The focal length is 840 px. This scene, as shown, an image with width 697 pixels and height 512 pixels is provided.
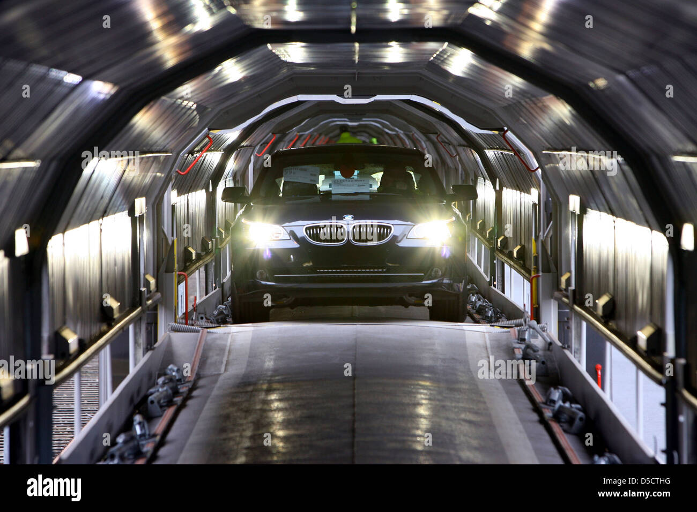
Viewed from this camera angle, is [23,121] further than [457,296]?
No

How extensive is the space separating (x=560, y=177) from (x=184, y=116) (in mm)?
4222

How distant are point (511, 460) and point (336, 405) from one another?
1.32 meters

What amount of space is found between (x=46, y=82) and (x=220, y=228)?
41.0 ft

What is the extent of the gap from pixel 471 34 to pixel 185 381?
3742mm

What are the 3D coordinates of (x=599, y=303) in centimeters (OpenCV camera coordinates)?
(241, 46, 803)

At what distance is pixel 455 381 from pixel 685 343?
1.74 m

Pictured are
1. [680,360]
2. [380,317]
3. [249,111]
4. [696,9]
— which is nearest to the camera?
[696,9]

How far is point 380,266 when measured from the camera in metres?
7.23

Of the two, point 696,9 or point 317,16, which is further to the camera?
point 317,16

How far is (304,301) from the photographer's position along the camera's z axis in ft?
24.4

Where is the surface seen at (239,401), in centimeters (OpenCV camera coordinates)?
(-82, 110, 632)

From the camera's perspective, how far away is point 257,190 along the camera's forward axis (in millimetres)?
7902

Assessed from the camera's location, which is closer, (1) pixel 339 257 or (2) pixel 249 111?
(1) pixel 339 257

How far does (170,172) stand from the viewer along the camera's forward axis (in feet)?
33.1

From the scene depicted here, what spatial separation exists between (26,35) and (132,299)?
5.81 m

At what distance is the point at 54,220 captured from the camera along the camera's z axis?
20.0 feet

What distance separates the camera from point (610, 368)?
8453 mm

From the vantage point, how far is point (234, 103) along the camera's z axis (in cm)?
1012

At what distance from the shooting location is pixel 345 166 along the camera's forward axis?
25.8ft

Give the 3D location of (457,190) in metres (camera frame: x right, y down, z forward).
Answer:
(1.00, -0.60, 7.70)

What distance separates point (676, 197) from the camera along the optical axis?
5.65 meters

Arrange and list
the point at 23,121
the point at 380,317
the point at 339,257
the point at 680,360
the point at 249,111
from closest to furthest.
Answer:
the point at 23,121, the point at 680,360, the point at 339,257, the point at 380,317, the point at 249,111
